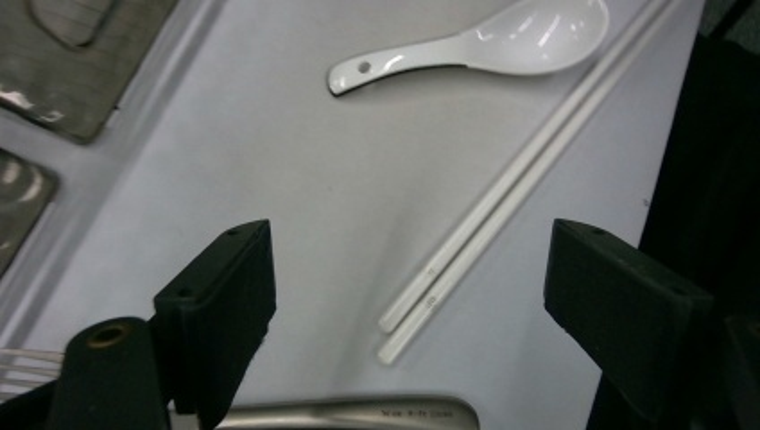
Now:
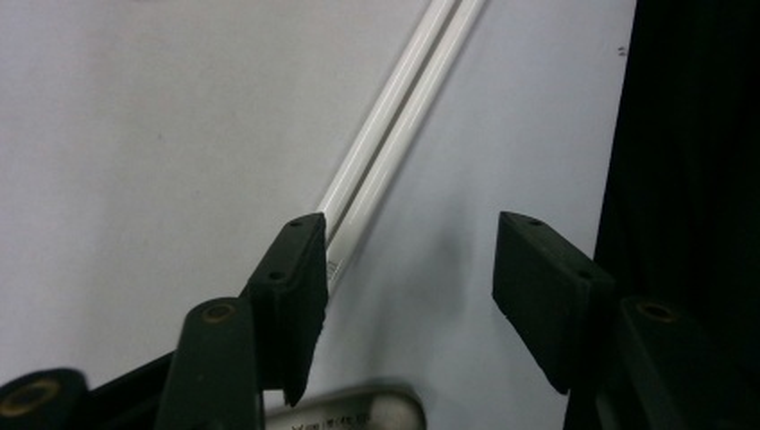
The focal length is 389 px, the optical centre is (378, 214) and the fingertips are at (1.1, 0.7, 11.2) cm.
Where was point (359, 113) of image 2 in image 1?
[467, 203]
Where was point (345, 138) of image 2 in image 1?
[453, 217]
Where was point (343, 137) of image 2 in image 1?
[452, 216]
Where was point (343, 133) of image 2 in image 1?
[453, 214]
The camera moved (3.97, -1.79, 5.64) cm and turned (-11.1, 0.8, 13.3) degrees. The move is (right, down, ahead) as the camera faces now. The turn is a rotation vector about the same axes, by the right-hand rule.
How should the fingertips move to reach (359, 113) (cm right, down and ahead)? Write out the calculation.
Match in image 1: (467, 203)
Lens distortion: small
With the camera's turn undone = (467, 203) rotated by (11.1, -0.8, -13.3) degrees = (450, 107)
Parallax in x = 450 - 359 = 91 px
Pixels from centre = 450 - 378 = 72 px
Depth = (focal length * move right - pixels from centre * move ahead) / parallax = (389 * 3.97 - 72 * 5.64) / 91 = (1544.33 - 406.08) / 91 = 1138.25 / 91 = 12.5 cm
Right of the camera = (x - centre x) * depth / focal length = (359 - 378) * 12.5 / 389 = -0.6 cm
Down from the camera = (y - centre y) * depth / focal length = (113 - 214) * 12.5 / 389 = -3.2 cm
From the fingertips = (right, down, depth) - fingertips = (-0.6, -3.2, 12.5) - (1.1, 0.7, 11.2) = (-1.7, -3.9, 1.3) cm
Between the fingers? no
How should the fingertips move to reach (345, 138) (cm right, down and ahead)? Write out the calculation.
Match in image 1: (453, 217)
Lens distortion: small
With the camera's turn undone = (453, 217) rotated by (11.1, -0.8, -13.3) degrees = (439, 124)
Parallax in x = 439 - 345 = 94 px
Pixels from centre = 439 - 378 = 61 px
Depth = (focal length * move right - pixels from centre * move ahead) / parallax = (389 * 3.97 - 61 * 5.64) / 94 = (1544.33 - 344.04) / 94 = 1200.29 / 94 = 12.8 cm
Right of the camera = (x - centre x) * depth / focal length = (345 - 378) * 12.8 / 389 = -1.1 cm
Down from the camera = (y - centre y) * depth / focal length = (138 - 214) * 12.8 / 389 = -2.5 cm
From the fingertips = (right, down, depth) - fingertips = (-1.1, -2.5, 12.8) - (1.1, 0.7, 11.2) = (-2.2, -3.2, 1.6) cm
Between the fingers? no
